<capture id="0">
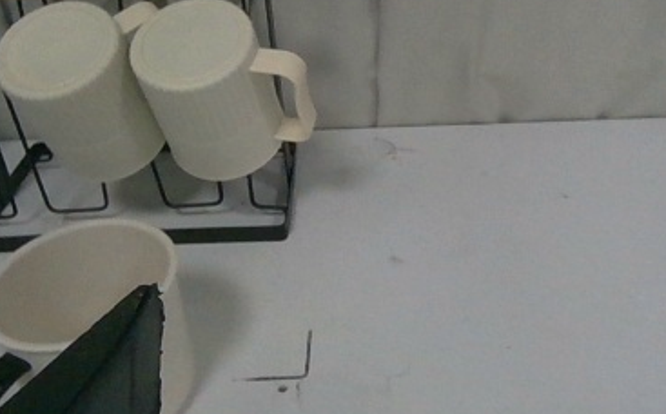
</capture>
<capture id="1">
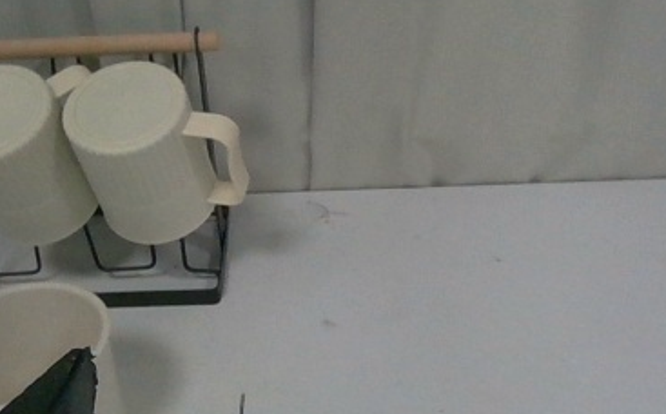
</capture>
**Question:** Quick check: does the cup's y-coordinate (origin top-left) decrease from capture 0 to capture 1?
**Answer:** no

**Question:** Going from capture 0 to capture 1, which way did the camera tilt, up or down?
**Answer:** up

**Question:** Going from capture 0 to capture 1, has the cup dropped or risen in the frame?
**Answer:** dropped

